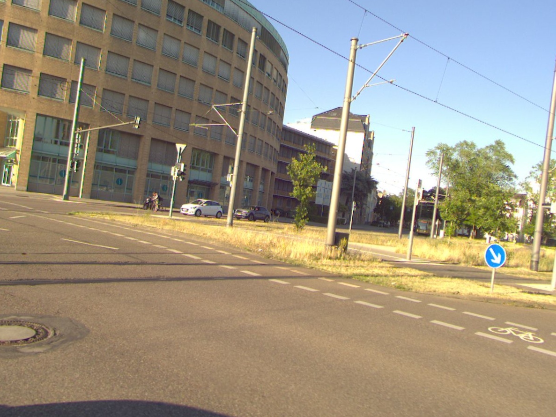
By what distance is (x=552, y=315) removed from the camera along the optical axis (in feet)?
35.0

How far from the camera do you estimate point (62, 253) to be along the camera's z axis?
9.13 meters

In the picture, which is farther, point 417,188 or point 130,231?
point 417,188

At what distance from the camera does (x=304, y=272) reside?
1168 cm

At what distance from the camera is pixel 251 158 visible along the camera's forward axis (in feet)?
204

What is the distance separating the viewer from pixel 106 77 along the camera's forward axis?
1707 inches

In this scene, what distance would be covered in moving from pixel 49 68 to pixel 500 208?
125 feet

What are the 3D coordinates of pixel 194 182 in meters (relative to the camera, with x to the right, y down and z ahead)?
(-9.53, -2.80, 51.78)

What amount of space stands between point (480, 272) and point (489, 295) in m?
8.98

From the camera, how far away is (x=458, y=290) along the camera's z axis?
11836 mm

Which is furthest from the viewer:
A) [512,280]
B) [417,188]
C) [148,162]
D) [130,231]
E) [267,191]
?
[267,191]

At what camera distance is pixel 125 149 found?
4602cm

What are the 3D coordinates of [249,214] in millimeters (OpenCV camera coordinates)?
(-2715, 602, 44111)

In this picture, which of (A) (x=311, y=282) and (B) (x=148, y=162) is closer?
(A) (x=311, y=282)

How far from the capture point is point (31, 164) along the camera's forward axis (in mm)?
40807

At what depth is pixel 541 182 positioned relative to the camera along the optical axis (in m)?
25.6

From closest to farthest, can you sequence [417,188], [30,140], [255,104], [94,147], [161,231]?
[161,231] < [417,188] < [30,140] < [94,147] < [255,104]

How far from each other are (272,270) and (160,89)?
133 ft

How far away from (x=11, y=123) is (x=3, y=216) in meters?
39.3

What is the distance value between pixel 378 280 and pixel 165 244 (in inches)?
231

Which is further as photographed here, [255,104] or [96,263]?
[255,104]

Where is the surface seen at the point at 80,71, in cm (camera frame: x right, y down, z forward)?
(-1835, -1219, 4196)

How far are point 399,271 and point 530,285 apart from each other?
5.04m
